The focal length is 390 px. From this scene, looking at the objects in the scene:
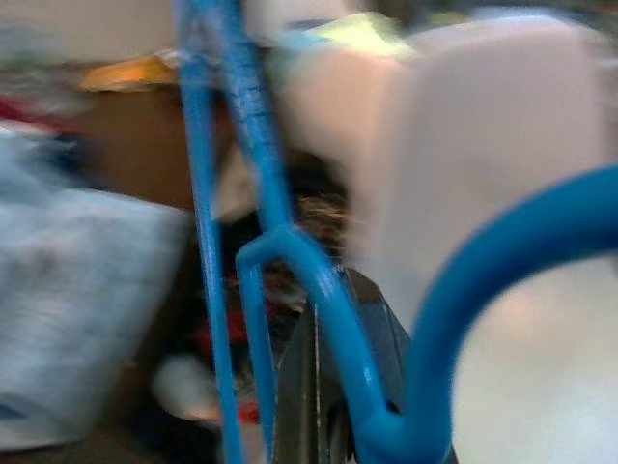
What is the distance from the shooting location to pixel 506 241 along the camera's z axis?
5.1 cm

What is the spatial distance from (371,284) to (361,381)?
2.9cm

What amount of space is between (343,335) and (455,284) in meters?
0.02

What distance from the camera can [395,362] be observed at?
6.9 centimetres

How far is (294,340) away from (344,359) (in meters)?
0.01

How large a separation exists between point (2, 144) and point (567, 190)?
472mm

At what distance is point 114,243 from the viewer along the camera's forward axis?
0.34m

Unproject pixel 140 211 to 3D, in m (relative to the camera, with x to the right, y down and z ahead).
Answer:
(-0.153, -0.014, 0.355)

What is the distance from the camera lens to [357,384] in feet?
0.21

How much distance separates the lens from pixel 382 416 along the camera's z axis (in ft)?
0.20

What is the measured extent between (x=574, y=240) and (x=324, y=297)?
0.04 meters

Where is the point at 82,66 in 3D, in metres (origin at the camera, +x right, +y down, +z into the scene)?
(-0.438, -0.310, 0.753)

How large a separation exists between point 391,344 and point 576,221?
3.7 centimetres

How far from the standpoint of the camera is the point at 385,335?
7.5 centimetres

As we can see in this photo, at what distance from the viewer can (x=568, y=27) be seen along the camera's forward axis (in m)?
0.44

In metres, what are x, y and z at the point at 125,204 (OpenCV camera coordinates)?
(-0.169, -0.021, 0.358)

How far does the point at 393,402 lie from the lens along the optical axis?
6.3cm

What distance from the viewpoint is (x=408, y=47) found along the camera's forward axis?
0.42 m
